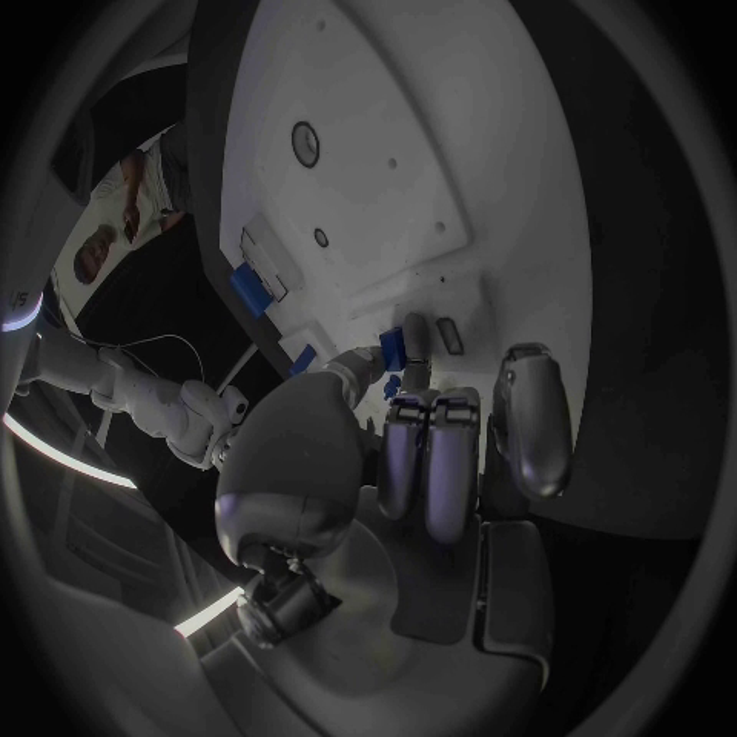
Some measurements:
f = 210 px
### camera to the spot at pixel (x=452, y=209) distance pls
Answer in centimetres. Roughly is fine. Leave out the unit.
7

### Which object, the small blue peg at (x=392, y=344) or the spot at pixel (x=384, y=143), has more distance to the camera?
small blue peg at (x=392, y=344)

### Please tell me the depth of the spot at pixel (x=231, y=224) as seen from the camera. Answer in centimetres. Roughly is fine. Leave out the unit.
21

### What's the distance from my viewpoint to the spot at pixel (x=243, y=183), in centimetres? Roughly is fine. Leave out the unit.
15

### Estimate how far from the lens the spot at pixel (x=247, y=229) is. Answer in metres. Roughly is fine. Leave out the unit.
0.16

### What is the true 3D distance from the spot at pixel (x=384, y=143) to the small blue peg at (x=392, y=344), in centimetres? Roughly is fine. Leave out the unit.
10

